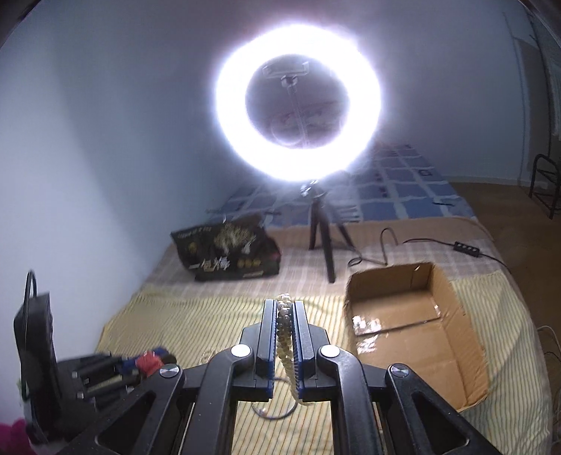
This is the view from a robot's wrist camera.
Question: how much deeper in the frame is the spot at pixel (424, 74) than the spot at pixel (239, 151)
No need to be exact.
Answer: about 0.69 metres

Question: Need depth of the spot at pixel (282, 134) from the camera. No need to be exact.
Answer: about 0.38 metres

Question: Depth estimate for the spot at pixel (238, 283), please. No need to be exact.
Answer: about 0.52 metres

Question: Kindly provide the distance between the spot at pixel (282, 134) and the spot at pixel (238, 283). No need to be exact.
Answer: about 0.34 metres

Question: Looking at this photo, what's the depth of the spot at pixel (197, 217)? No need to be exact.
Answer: about 0.90 metres

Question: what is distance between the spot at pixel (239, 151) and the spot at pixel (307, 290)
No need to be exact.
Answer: about 0.30 metres

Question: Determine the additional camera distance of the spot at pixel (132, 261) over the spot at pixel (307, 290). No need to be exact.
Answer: about 0.13 metres

